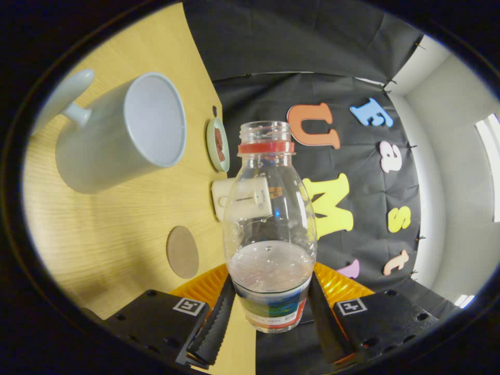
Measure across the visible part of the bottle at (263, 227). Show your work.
Real span ≈ 5.3 cm
Edges: (223, 230), (314, 224)
Apparent span = √((314 - 223)² + (230 - 224)²) = 91 px
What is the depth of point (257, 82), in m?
0.808
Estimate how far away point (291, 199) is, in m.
0.092
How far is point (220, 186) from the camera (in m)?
0.440
